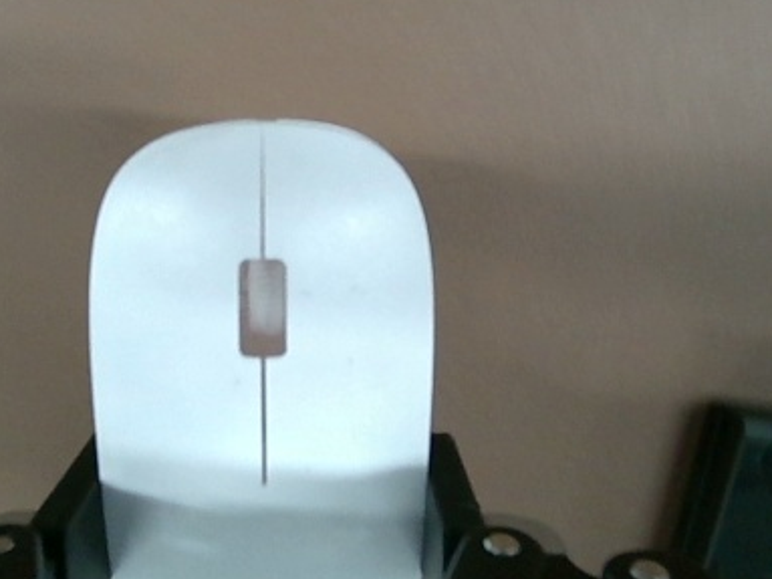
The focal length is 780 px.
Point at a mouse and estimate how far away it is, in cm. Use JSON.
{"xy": [263, 299], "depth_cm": 12.9}
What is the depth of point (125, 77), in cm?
19.0
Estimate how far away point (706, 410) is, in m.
0.211
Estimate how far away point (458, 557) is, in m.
0.114
